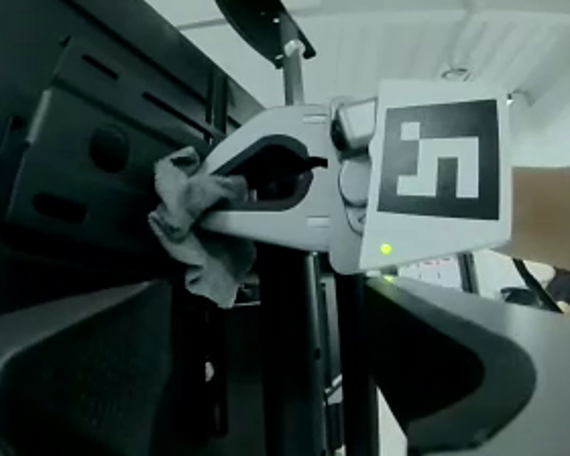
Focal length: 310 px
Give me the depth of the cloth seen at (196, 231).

Around 20.9 centimetres.

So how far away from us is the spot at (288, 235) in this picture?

18.8 centimetres or so.

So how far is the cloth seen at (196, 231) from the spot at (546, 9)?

About 260.3 centimetres apart.

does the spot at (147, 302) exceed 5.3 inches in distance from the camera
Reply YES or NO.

NO

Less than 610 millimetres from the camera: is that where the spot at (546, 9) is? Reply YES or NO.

NO

